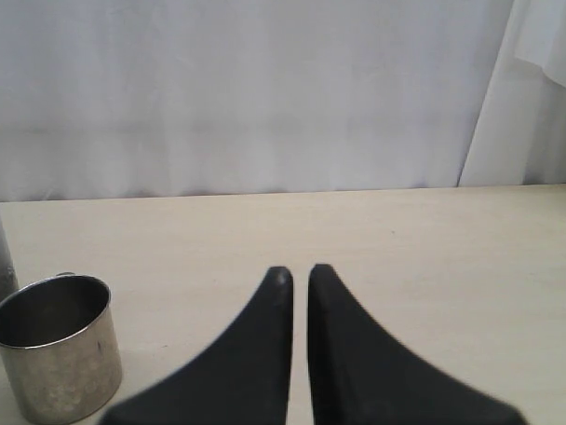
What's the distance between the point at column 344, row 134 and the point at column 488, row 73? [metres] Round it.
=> The point at column 344, row 134 and the point at column 488, row 73 are 0.22 metres apart.
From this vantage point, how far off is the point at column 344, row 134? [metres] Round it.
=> The camera is separated from the point at column 344, row 134 by 0.68 metres.
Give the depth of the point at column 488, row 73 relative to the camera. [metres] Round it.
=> The depth of the point at column 488, row 73 is 0.65 metres.
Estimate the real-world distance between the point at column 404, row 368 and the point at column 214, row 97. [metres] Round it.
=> From the point at column 404, row 368 to the point at column 214, row 97 it is 0.61 metres.
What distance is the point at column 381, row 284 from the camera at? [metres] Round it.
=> The point at column 381, row 284 is at a depth of 0.50 metres.
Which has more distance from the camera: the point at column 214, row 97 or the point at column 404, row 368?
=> Comparing how far the point at column 404, row 368 and the point at column 214, row 97 are from the camera, the farther is the point at column 214, row 97.
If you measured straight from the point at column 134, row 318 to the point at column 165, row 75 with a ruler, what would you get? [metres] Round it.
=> distance from the point at column 134, row 318 to the point at column 165, row 75 is roughly 0.33 metres
